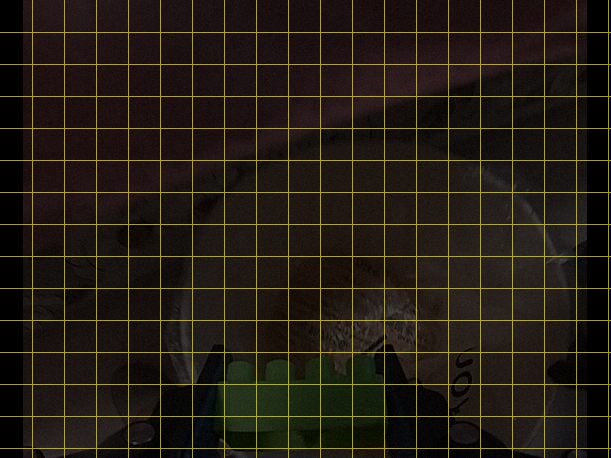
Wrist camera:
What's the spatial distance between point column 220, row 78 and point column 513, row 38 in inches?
4.8
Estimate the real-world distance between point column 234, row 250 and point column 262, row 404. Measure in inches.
7.2
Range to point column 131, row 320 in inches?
19.7
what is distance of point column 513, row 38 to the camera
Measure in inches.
5.6
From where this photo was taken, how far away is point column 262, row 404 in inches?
3.6
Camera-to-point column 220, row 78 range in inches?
4.4
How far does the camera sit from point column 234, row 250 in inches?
10.5
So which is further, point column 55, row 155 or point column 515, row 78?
point column 515, row 78
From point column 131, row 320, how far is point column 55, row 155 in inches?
17.9
